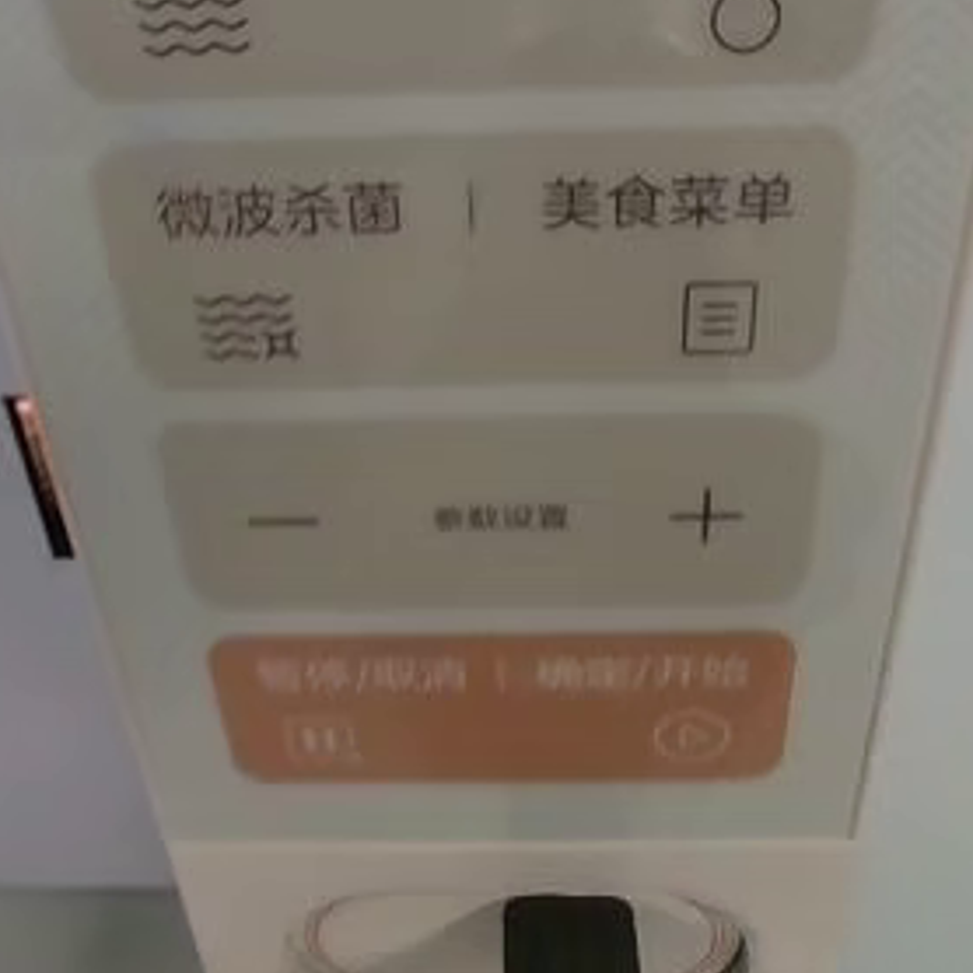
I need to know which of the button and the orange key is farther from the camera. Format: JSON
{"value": "button"}
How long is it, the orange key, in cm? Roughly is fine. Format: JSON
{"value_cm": 6}
